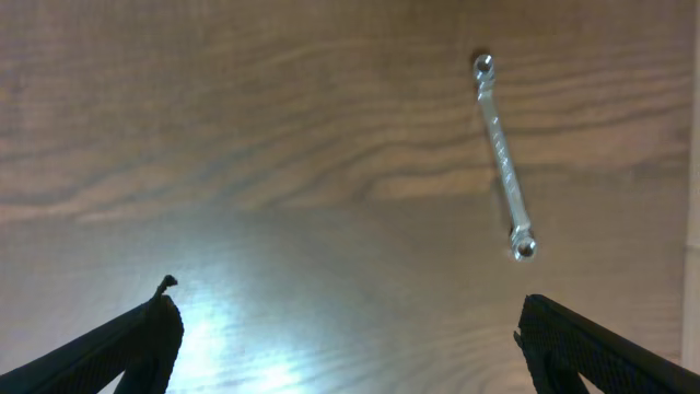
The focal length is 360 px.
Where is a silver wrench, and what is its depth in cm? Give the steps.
Location: (523, 245)
Endpoints: (481, 56), (527, 260)
Apparent size = √((527 − 481)² + (260 − 56)²) = 209 px
Real size ≈ 16.6 cm
Depth = focal length × real size ÷ apparent size = 360 × 16.6 ÷ 209 = 28.6 cm
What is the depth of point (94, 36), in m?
0.255
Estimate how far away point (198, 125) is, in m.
0.267
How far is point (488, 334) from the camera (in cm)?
30.1
